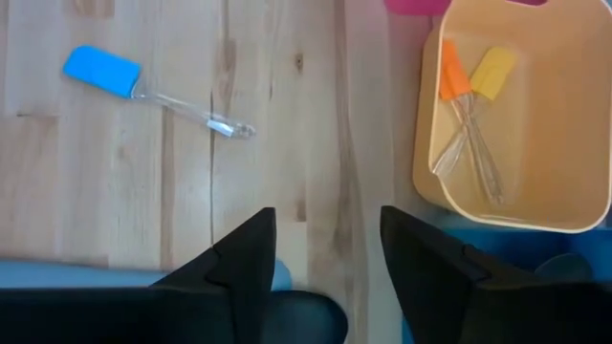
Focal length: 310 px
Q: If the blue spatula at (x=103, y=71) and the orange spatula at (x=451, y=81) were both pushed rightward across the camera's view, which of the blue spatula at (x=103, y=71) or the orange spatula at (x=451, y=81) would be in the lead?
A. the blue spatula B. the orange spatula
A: B.
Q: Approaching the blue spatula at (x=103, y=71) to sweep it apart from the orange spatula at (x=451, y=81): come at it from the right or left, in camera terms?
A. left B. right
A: B.
